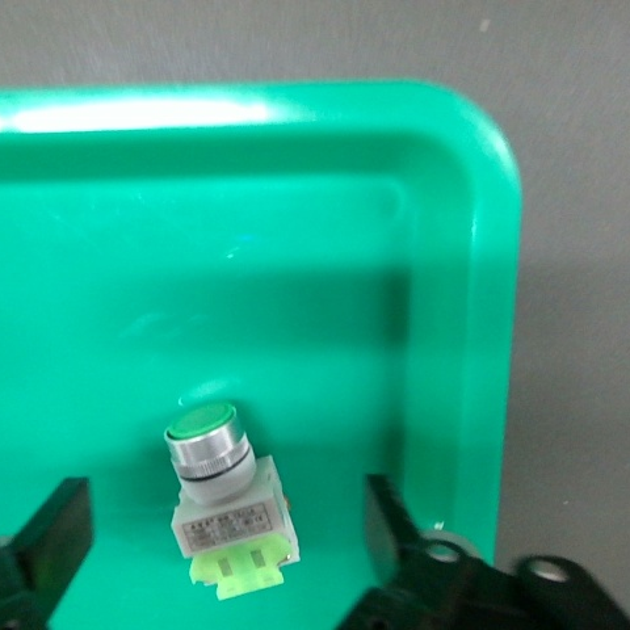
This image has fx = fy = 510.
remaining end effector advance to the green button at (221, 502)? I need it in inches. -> Roughly 0.3 in.
